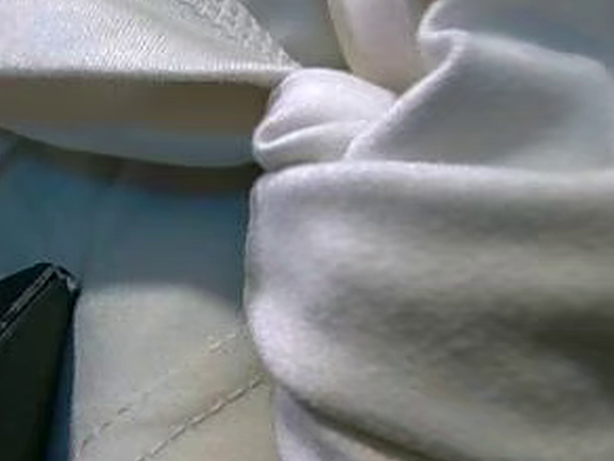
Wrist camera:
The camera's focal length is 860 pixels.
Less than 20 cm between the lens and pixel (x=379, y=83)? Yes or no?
yes
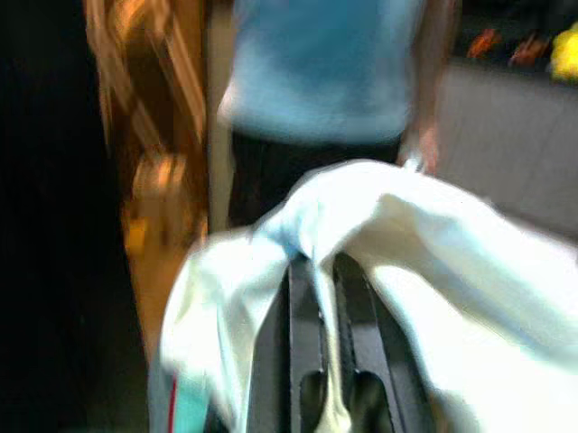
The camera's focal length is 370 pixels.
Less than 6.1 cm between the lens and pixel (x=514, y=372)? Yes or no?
no
